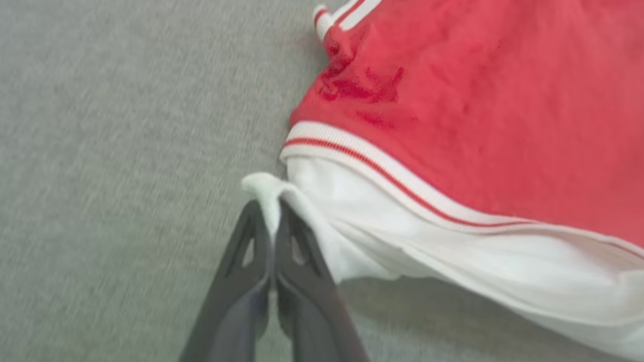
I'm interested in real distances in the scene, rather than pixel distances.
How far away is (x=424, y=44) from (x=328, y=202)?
0.11 metres

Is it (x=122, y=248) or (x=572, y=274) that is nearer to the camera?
(x=122, y=248)

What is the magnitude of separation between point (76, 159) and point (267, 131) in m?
0.07

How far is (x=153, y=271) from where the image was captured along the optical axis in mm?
131

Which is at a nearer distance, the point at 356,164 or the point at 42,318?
the point at 42,318

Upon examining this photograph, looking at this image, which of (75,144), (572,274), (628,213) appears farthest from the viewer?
(628,213)

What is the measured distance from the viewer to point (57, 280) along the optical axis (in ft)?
0.40

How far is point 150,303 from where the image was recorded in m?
0.13

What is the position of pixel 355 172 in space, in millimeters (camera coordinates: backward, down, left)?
(-164, -3, -12)

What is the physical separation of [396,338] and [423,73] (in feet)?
0.39

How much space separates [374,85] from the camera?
19.4 cm

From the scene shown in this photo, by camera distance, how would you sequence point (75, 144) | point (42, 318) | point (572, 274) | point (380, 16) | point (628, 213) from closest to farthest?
point (42, 318) < point (75, 144) < point (572, 274) < point (628, 213) < point (380, 16)

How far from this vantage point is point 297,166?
0.16 meters

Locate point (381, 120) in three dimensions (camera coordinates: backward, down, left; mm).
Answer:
(-184, -26, -25)

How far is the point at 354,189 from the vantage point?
0.16m

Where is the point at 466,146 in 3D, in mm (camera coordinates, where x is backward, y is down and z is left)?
(-191, -15, -61)

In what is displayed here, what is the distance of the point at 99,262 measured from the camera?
127 millimetres

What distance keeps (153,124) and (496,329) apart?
14.9 centimetres

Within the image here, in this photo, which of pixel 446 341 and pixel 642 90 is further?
pixel 642 90

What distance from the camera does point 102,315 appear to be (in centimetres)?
12.1

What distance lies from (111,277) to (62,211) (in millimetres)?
30

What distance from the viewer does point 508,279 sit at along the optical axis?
15.9 centimetres

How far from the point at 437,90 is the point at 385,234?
3.34 inches
